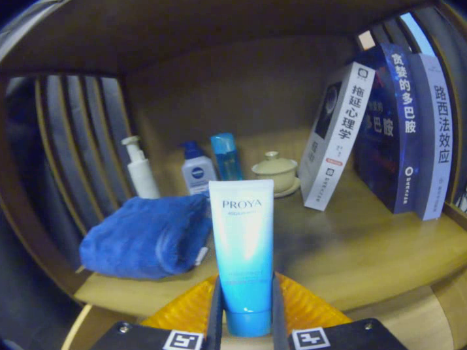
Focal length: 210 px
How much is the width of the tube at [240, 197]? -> 3.1 centimeters
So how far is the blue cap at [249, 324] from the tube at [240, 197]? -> 8.8 centimeters
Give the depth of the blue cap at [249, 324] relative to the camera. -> 10.5 centimeters
